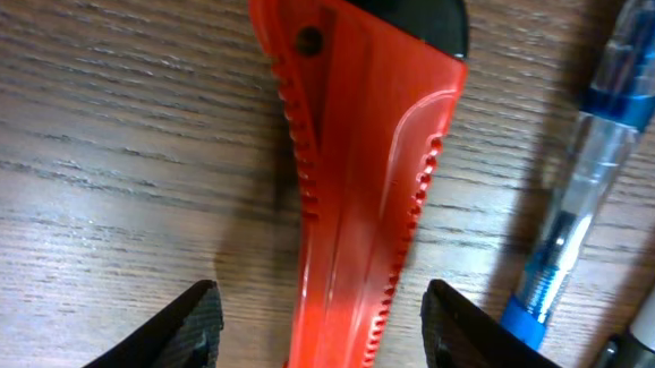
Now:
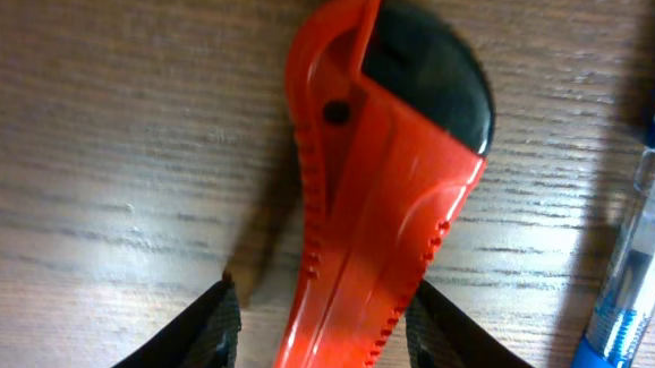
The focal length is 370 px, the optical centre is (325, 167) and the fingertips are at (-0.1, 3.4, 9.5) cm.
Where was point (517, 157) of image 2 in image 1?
[470, 114]
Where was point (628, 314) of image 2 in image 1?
[553, 270]
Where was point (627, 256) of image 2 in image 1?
[557, 216]
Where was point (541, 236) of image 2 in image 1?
[484, 194]
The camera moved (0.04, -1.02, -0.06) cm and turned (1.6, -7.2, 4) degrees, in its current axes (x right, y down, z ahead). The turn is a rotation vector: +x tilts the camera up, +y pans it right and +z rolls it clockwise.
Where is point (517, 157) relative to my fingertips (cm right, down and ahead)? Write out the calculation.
Same point in image 1: (470, 114)
Lens distortion: small
With the camera's turn undone = (470, 114) rotated by (-1.6, 7.2, -4) degrees = (522, 109)
Parallax in y = 109 − 157 = -48 px
Pixels from centre = 109 − 167 = -58 px
Depth = (focal length × move down − pixels from centre × move ahead) ÷ parallax = (370 × (-1.02) − (-58) × (-0.06)) ÷ (-48) = (-377.4 − 3.48) ÷ (-48) = -380.88 ÷ (-48) = 7.9 cm
Right of the camera = (x − centre x) × depth ÷ focal length = (517 − 325) × 7.9 ÷ 370 = 4.1 cm
Down from the camera = (y − centre y) × depth ÷ focal length = (157 − 167) × 7.9 ÷ 370 = -0.2 cm
From the fingertips = (right, down, depth) − fingertips = (4.1, -0.2, 7.9) − (-0.1, 3.4, 9.5) = (4.2, -3.6, -1.6) cm
Between the fingers? no
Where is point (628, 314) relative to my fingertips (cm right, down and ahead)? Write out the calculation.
Same point in image 1: (553, 270)
Lens distortion: small
With the camera's turn undone = (553, 270) rotated by (-1.6, 7.2, -4) degrees = (633, 272)
Parallax in y = 272 − 314 = -42 px
Pixels from centre = 272 − 167 = 105 px
Depth = (focal length × move down − pixels from centre × move ahead) ÷ parallax = (370 × (-1.02) − 105 × (-0.06)) ÷ (-42) = (-377.4 − (-6.3)) ÷ (-42) = -371.1 ÷ (-42) = 8.8 cm
Right of the camera = (x − centre x) × depth ÷ focal length = (628 − 325) × 8.8 ÷ 370 = 7.2 cm
Down from the camera = (y − centre y) × depth ÷ focal length = (314 − 167) × 8.8 ÷ 370 = 3.5 cm
From the fingertips = (right, down, depth) − fingertips = (7.2, 3.5, 8.8) − (-0.1, 3.4, 9.5) = (7.3, 0.1, -0.7) cm
Between the fingers? no
